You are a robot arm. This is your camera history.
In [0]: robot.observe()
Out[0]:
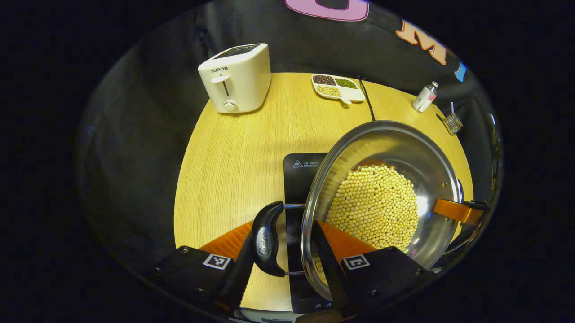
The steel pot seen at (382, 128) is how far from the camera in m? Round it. 0.14
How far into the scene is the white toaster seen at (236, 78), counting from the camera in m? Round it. 0.21
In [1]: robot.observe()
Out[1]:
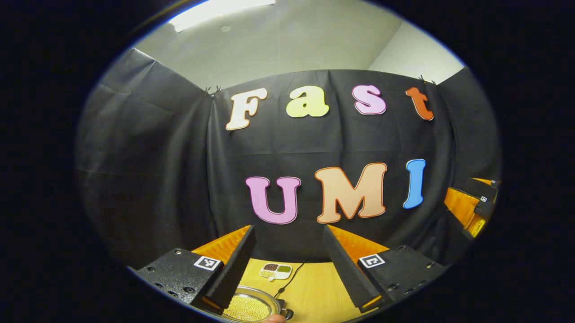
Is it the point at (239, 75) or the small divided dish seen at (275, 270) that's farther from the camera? point at (239, 75)
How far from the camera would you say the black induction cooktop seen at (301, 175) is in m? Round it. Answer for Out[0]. 0.20
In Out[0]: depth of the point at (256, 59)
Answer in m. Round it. 0.20
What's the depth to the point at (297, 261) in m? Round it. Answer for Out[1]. 0.64
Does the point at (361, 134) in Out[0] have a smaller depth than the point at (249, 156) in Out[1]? yes
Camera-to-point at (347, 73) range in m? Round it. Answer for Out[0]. 0.41
